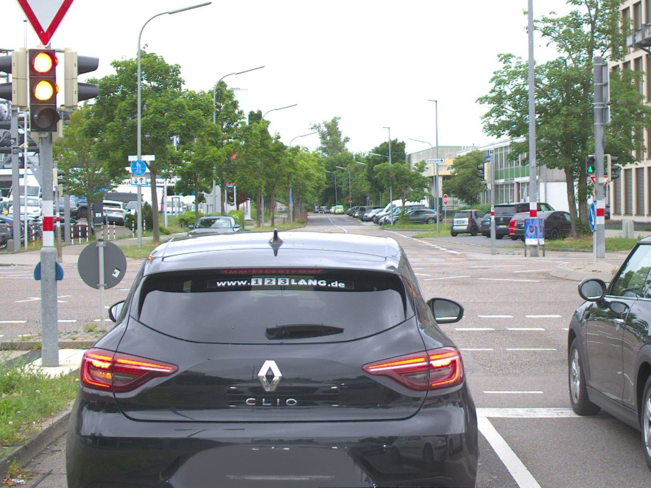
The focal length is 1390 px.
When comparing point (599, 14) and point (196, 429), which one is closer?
point (196, 429)

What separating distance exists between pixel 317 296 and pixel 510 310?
1626cm

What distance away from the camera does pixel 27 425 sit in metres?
9.08

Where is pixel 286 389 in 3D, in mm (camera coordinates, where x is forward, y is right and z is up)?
(5362, -150, -555)

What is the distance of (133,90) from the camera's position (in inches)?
2210

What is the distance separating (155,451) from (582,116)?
51720 mm

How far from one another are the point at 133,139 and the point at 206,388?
52.1 metres

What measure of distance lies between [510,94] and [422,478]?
5302 cm

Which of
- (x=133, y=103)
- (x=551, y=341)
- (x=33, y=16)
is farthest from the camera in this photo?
(x=133, y=103)

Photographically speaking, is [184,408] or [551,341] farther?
[551,341]

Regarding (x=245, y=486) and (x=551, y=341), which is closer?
(x=245, y=486)

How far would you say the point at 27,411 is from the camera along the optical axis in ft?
31.2

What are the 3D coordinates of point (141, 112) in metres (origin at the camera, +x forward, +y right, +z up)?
(55.30, -7.27, 5.16)

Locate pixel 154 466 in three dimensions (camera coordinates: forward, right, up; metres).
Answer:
(5.31, -0.65, -0.84)

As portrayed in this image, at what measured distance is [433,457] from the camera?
213 inches

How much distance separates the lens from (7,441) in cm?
839

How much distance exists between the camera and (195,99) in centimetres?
5484

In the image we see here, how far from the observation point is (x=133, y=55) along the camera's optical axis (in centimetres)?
5590

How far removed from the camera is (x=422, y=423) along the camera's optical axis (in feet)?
17.7

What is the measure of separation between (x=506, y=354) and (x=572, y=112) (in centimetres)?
4259

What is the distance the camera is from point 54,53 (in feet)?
51.5

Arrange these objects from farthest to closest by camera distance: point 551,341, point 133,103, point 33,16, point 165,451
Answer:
point 133,103 → point 551,341 → point 33,16 → point 165,451

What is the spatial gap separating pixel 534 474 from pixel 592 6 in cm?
5216
